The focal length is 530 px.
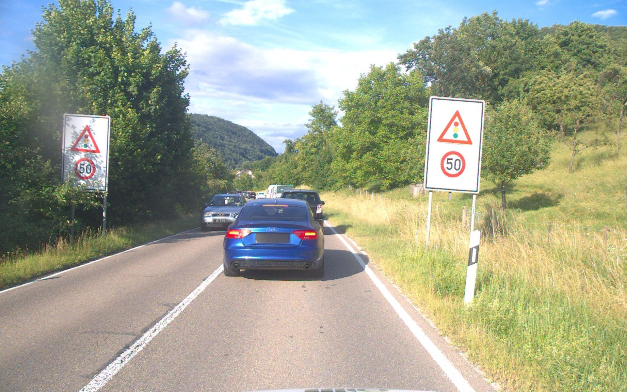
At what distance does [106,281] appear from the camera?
8.84 meters

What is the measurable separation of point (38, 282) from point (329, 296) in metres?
4.93

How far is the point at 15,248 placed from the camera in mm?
12234

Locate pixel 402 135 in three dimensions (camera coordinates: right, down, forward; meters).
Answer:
(7.69, -5.00, 48.10)

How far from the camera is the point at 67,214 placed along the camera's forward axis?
16921 mm

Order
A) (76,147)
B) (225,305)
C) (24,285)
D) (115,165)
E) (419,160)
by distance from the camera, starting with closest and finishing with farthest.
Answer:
(225,305), (24,285), (76,147), (115,165), (419,160)

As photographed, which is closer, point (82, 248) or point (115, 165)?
point (82, 248)

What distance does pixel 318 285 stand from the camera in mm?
8824

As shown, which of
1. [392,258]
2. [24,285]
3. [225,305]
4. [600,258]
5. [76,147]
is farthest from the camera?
[76,147]

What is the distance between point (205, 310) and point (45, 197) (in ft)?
28.7

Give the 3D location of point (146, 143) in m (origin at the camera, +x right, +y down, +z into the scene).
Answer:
(-6.16, -1.69, 18.86)

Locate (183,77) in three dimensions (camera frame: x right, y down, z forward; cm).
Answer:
(-566, -459, 2203)

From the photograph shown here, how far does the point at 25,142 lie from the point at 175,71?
23.7 feet

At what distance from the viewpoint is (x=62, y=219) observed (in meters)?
13.9

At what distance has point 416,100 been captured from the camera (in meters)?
51.5

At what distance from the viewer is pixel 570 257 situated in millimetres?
9594

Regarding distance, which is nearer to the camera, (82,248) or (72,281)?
(72,281)

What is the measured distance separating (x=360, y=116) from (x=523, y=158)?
27298mm

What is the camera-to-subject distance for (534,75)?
184 feet

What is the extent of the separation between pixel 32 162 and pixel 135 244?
4.42m

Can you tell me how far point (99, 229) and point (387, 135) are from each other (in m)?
34.5

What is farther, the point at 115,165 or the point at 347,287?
the point at 115,165

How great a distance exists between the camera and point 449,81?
233 ft
